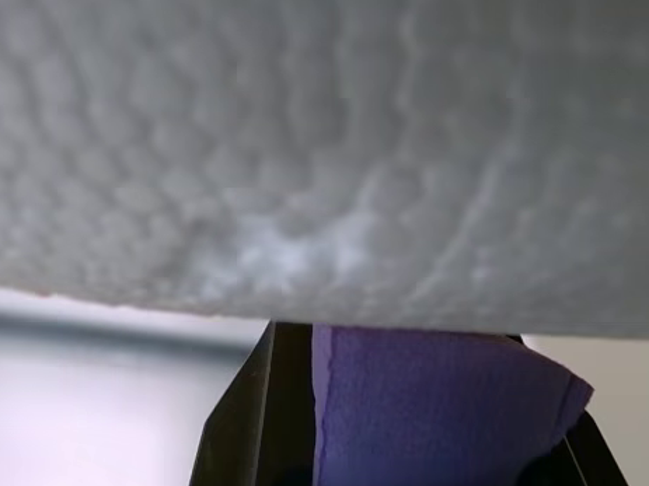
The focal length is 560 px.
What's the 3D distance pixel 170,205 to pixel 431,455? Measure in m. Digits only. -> 0.038
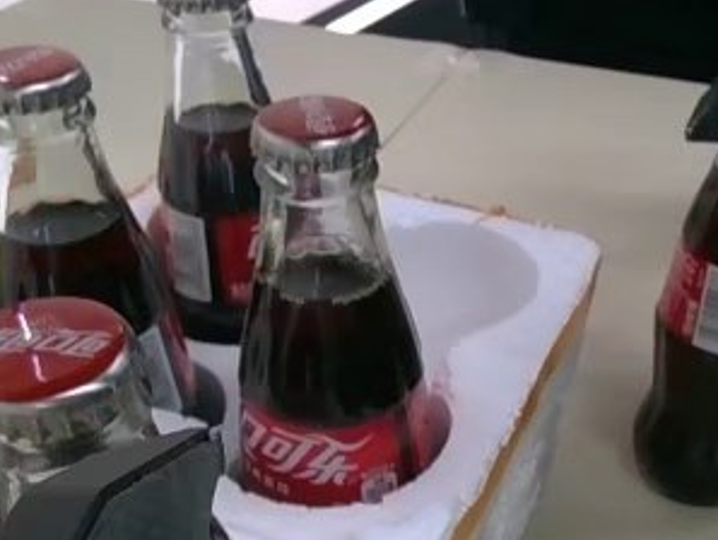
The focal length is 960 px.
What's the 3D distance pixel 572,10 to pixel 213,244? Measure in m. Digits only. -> 0.676
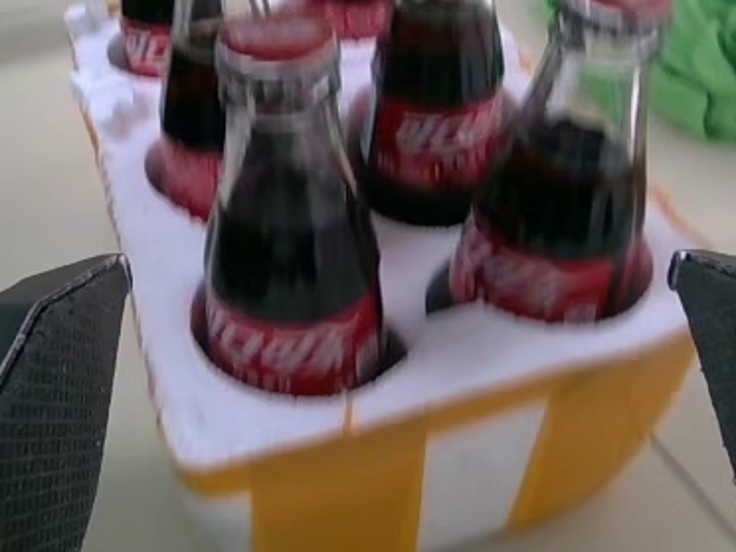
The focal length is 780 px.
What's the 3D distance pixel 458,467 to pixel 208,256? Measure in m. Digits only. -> 0.092
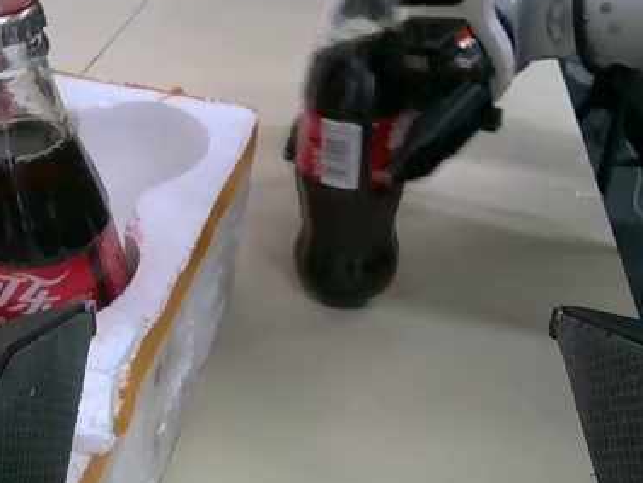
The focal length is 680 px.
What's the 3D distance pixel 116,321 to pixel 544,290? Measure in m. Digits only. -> 0.257
